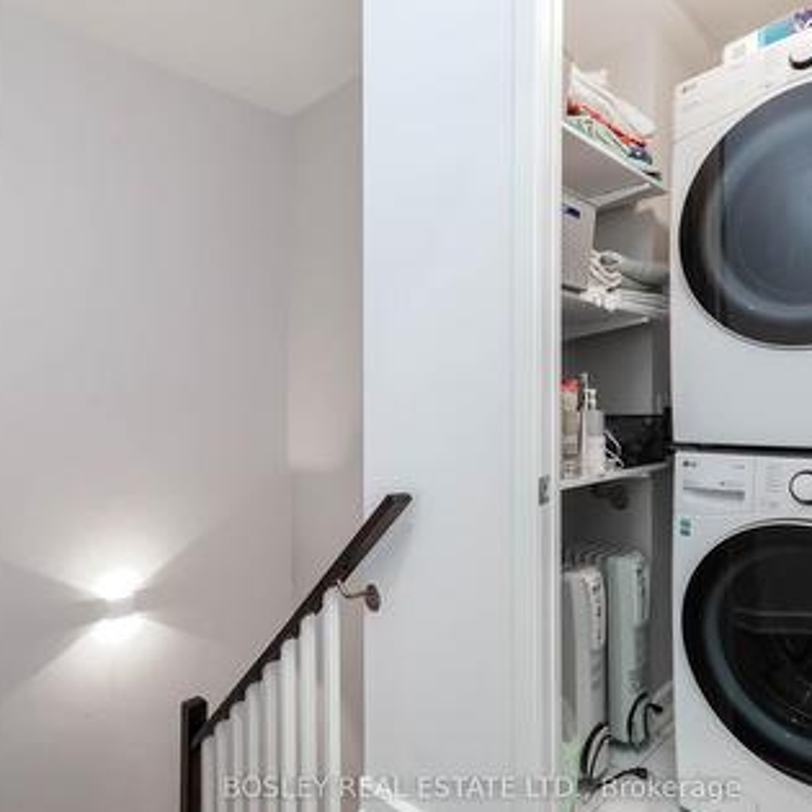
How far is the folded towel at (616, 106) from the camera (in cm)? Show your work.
Edge pixels: (566, 71), (656, 128)
Physical size ≈ 28.1 cm
Size in pixels = √((656 − 566)² + (128 − 71)²) = 107 px
Focal length ≈ 550 px
Depth = focal length × physical size ÷ size in pixels = 550 × 28.1 ÷ 107 = 144.4 cm
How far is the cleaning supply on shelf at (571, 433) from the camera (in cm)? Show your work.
Edge pixels: (570, 377), (570, 476)
Physical size ≈ 23.1 cm
Size in pixels = 476 − 377 = 99 px
Depth = focal length × physical size ÷ size in pixels = 550 × 23.1 ÷ 99 = 128.3 cm
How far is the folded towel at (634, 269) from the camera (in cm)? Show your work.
Edge pixels: (589, 268), (668, 271)
Physical size ≈ 22.5 cm
Size in pixels = √((668 − 589)² + (271 − 268)²) = 79 px
Depth = focal length × physical size ÷ size in pixels = 550 × 22.5 ÷ 79 = 156.6 cm
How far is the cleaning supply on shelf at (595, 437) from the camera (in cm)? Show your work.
Edge pixels: (594, 388), (594, 476)
Physical size ≈ 21.5 cm
Size in pixels = 476 − 388 = 88 px
Depth = focal length × physical size ÷ size in pixels = 550 × 21.5 ÷ 88 = 134.4 cm
